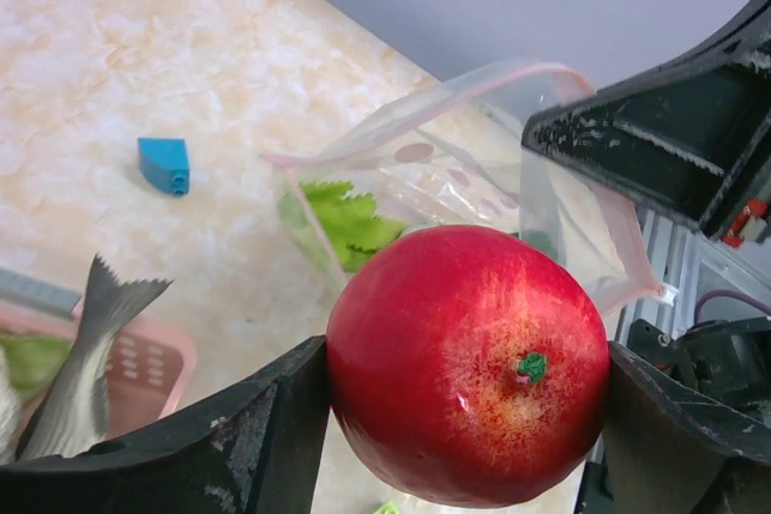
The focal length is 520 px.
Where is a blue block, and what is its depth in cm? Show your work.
Location: (162, 150)
Edges: (163, 138), (163, 191)
Size in pixels = 191 - 138 = 53 px
Actual size ~ 3.9 cm
Distance = focal length * actual size / size in pixels = 520 * 3.9 / 53 = 38.3 cm
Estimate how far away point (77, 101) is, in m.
0.40
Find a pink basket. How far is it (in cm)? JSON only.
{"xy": [151, 366], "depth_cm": 29.9}
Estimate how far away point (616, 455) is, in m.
0.12
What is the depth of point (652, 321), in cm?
58.4
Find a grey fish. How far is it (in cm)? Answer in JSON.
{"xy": [66, 425], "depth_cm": 24.3}
